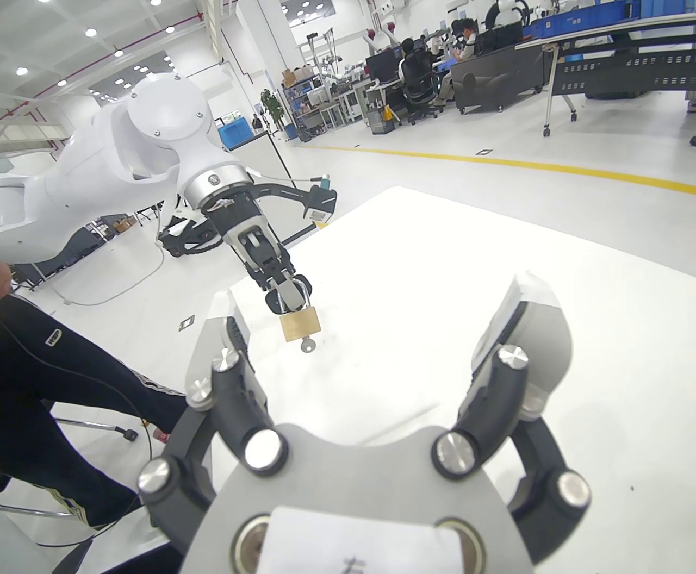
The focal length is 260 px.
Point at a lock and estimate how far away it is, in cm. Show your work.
Position in the image: (300, 323)
Endpoints: (280, 321), (316, 311)
Size in the image = √((316 - 280)² + (321 - 311)²) = 37 px
Actual size ≈ 4.8 cm
Distance = focal length × actual size / size in the image = 260 × 4.8 / 37 = 33.7 cm
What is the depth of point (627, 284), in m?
0.28
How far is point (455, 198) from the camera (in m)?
1.95
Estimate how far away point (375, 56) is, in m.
4.53
